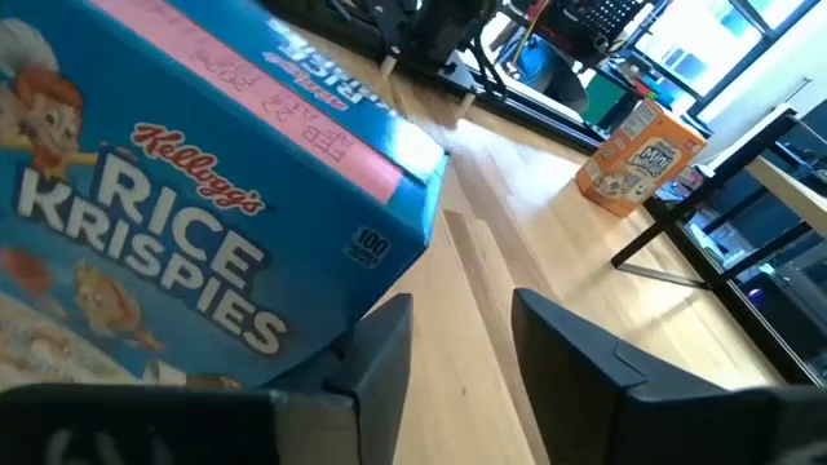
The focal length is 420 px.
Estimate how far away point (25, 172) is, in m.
0.082
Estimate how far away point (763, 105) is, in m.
4.500
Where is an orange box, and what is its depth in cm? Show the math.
Pixel: (650, 149)
Edge pixels: (611, 137), (662, 183)
Size in the image = √((662 − 611)² + (183 − 137)²) = 69 px
True size ≈ 7.9 cm
Depth = focal length × true size ÷ size in the image = 420 × 7.9 ÷ 69 = 48.1 cm
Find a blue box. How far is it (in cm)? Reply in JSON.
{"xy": [222, 182], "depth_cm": 7.6}
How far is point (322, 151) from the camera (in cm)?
7.5
